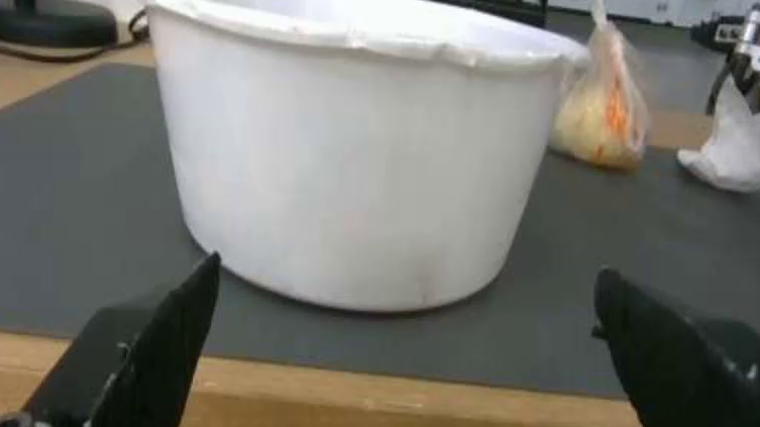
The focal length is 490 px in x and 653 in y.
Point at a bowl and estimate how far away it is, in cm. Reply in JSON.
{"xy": [348, 130], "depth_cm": 17.5}
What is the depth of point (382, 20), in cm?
34.7
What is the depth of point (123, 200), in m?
0.274
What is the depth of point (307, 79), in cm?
16.8
